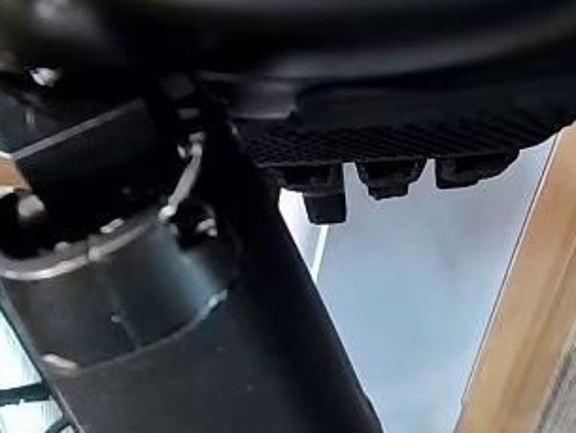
Estimate the real-world distance between the spot at pixel 288,99 and the spot at pixel 440,328. Use cm.
Answer:
~52.8 centimeters
So how far is the spot at pixel 499,329 from the spot at pixel 518,286? Use cm.
Answer:
~5.5 centimeters
how far is it the spot at pixel 363,430 to the spot at pixel 31,396
Use cm.
Answer:
~129.4 centimeters
Which one is more in the foreground, the spot at pixel 31,396 or the spot at pixel 518,286?
Answer:
the spot at pixel 518,286
Can you tell how far the spot at pixel 499,329 is from the camera? Use cm.
Answer:
~63.0 centimeters
Tell me the distance from the viewpoint to the spot at pixel 363,430. Use cm.
Answer:
~8.0 centimeters
